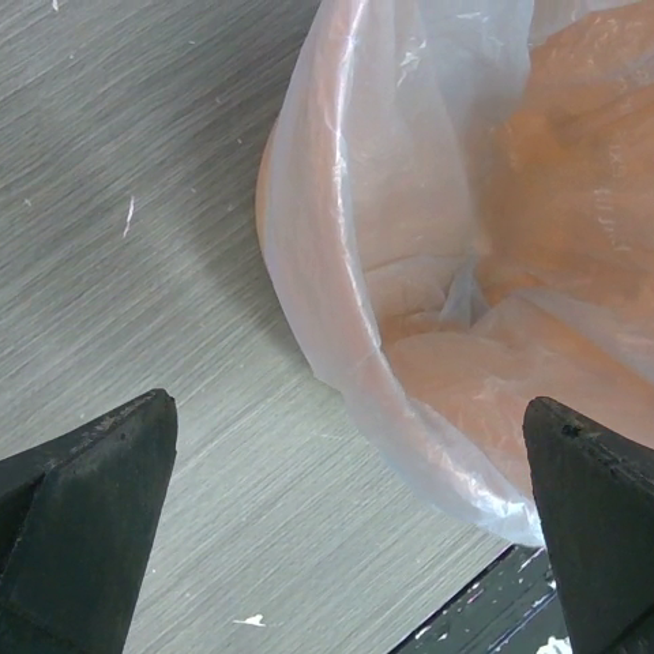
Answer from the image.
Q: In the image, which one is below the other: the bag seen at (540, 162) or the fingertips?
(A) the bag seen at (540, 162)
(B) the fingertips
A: (B) the fingertips
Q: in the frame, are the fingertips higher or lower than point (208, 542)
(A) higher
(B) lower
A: (A) higher
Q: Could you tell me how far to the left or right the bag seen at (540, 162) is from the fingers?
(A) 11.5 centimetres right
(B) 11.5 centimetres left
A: (A) 11.5 centimetres right
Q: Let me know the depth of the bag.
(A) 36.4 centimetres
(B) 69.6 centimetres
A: (A) 36.4 centimetres
